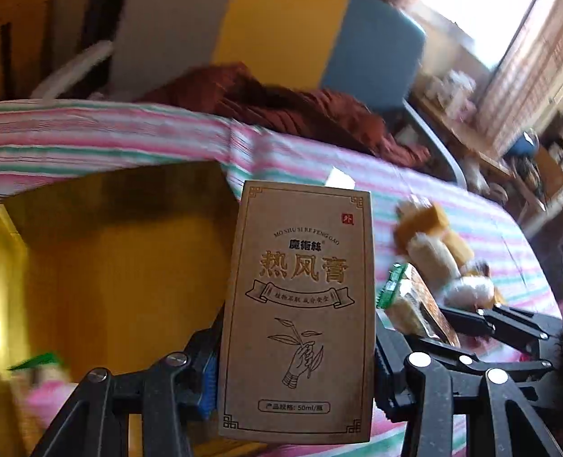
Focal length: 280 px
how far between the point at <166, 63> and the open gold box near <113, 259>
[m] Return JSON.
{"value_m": 0.814}

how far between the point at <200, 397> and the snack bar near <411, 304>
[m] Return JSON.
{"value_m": 0.146}

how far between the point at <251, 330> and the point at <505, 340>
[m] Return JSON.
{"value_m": 0.204}

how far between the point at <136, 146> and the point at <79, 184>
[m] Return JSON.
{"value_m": 0.139}

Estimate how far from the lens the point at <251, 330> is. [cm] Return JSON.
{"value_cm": 8.9}

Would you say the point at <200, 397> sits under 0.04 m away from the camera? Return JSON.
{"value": false}

